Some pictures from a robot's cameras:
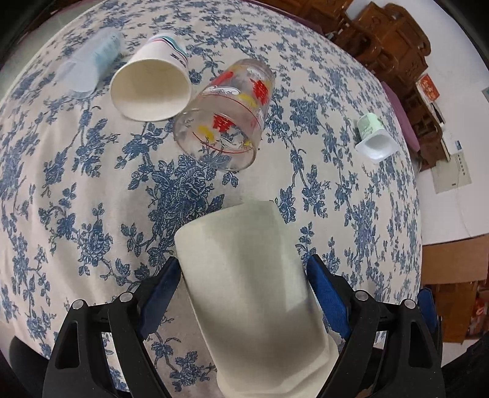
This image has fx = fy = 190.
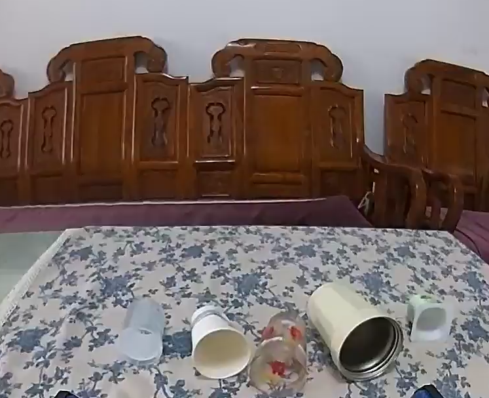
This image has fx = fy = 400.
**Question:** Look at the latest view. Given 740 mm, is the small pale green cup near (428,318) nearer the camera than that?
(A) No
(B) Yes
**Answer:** B

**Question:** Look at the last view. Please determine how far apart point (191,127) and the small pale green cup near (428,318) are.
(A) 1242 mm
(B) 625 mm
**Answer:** A

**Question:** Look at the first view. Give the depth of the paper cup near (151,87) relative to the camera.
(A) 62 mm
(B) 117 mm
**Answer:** B

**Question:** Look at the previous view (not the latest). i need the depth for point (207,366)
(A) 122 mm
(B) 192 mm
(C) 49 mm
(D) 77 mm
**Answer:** A

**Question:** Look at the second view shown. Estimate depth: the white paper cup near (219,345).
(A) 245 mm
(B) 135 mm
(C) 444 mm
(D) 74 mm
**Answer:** C

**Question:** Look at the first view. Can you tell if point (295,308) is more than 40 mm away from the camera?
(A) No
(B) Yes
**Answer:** B

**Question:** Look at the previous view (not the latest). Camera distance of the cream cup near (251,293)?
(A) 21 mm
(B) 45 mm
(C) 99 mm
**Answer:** C

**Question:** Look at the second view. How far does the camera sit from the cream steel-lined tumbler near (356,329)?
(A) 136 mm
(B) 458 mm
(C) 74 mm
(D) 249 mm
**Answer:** B

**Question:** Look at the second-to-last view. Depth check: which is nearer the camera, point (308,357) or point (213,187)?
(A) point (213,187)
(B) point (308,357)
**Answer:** B

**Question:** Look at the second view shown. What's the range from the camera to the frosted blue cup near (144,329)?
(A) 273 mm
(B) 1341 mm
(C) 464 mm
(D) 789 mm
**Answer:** C

